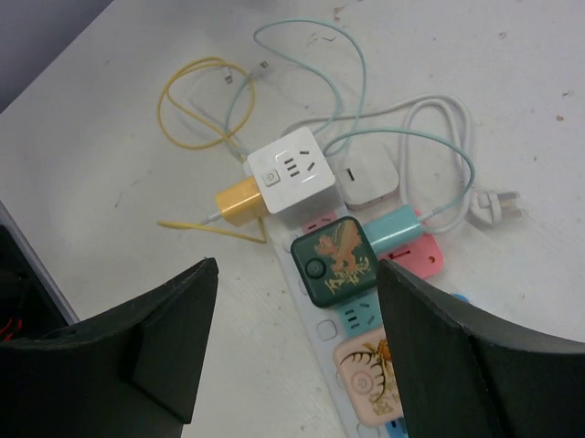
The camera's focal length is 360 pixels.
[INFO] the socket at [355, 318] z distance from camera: 30.8 centimeters
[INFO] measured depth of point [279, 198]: 29.0 centimeters
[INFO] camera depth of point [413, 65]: 38.8 centimeters
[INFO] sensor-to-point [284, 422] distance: 32.6 centimeters
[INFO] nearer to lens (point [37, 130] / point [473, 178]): Point [473, 178]
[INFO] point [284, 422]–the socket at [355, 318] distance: 11.9 centimeters
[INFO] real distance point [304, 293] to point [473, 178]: 19.1 centimeters
